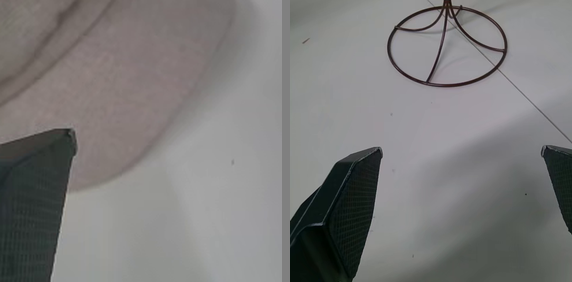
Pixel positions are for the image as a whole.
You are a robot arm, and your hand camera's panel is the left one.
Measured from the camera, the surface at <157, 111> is 24.1 cm away.
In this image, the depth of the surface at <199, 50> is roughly 25.3 cm.
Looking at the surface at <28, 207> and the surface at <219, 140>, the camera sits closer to the surface at <28, 207>.
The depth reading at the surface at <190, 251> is 21.3 cm.
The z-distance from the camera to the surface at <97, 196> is 23.0 cm.
